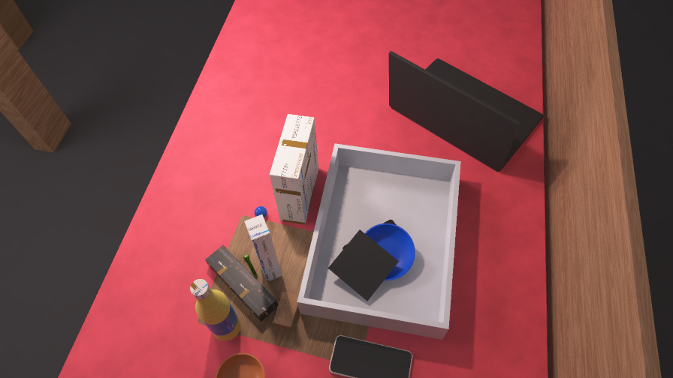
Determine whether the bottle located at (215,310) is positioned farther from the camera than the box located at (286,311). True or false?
False
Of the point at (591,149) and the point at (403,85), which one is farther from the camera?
The point at (403,85)
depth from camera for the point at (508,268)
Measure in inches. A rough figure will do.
Around 44 inches
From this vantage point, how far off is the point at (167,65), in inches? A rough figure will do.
Around 101 inches
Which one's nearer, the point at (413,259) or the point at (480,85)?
The point at (413,259)
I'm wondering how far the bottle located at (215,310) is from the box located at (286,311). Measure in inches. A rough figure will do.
Around 7 inches
